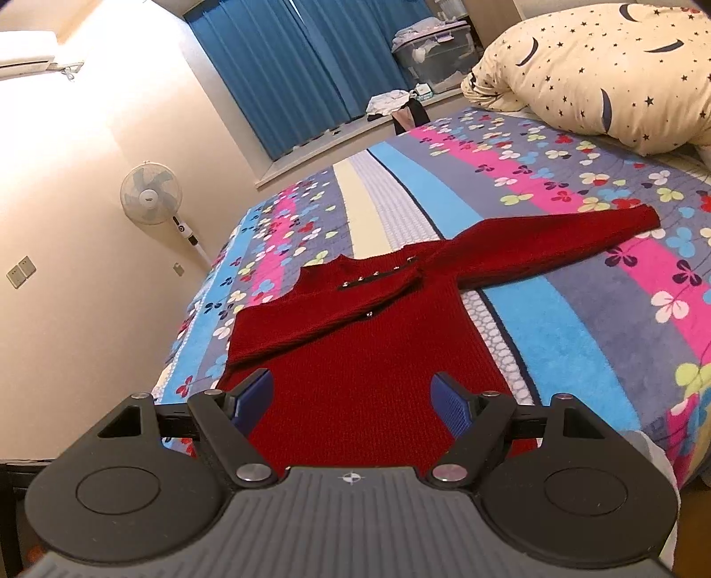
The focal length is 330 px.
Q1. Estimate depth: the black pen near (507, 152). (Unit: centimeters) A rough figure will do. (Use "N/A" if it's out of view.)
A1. N/A

Q2. Tell me if the sweater near (368, 355) is farther away than point (256, 276). Answer yes or no. (Use "N/A" if it's out of view.)
A2. no

